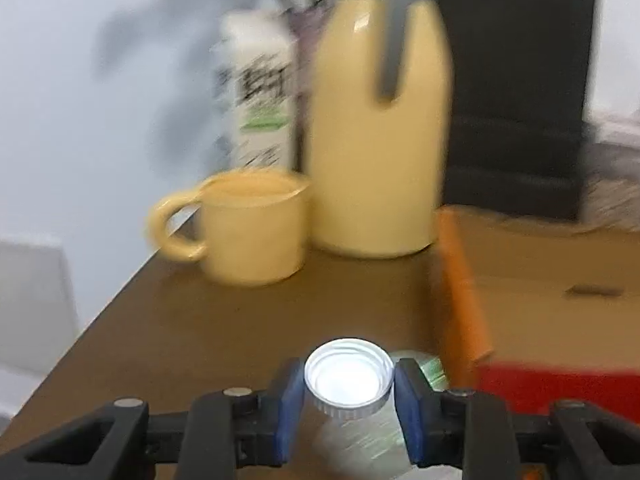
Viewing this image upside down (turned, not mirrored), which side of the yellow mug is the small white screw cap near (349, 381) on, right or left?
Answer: left
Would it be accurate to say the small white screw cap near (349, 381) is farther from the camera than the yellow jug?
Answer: no
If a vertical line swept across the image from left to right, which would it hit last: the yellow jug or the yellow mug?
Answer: the yellow jug
